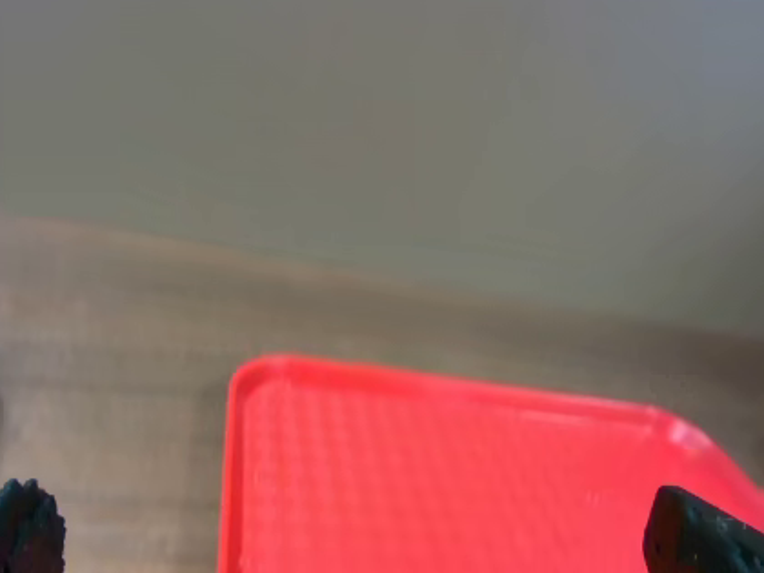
How much left-right adjustment before the fingers are lined up with the tray near (x=439, y=495)?
A) left by 52 mm
B) right by 52 mm
Answer:
B
What is the projected distance from the fingertips to the tray near (x=439, y=495) along the approach direction?
A) 100 mm
B) 204 mm
Answer:
B
